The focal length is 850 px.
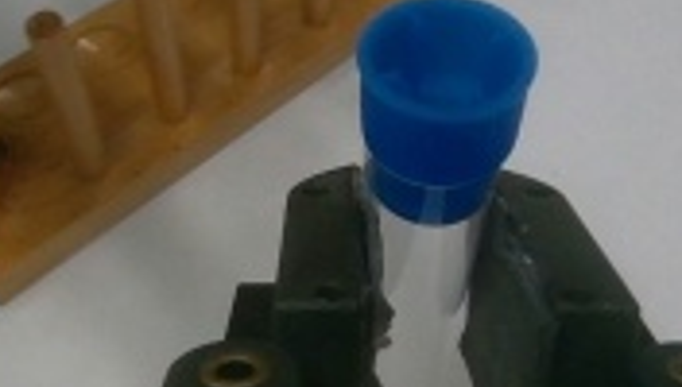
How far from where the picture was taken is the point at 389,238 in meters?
0.084

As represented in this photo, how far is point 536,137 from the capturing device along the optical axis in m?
0.281

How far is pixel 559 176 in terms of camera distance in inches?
10.70

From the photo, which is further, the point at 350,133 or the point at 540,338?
the point at 350,133

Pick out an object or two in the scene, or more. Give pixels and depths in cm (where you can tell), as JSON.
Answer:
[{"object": "wooden rack", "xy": [176, 25]}, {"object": "blue cap", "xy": [447, 90], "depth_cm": 7.3}]

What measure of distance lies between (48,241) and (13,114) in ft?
0.163

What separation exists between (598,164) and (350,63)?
91 millimetres

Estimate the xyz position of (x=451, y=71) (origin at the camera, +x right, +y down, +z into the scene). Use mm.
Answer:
(10, -11, 73)

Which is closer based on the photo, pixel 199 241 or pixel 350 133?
pixel 199 241

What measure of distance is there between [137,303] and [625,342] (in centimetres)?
18.9

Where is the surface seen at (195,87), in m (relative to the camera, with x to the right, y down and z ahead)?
(-0.047, -0.034, 0.270)

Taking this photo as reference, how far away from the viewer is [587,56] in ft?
0.989

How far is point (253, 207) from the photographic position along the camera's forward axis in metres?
0.263

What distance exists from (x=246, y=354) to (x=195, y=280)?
0.586 ft

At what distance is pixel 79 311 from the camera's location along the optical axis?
0.241m

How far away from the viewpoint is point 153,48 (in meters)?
0.232

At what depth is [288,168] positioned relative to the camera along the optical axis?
27.2 cm

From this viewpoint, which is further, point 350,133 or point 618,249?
point 350,133
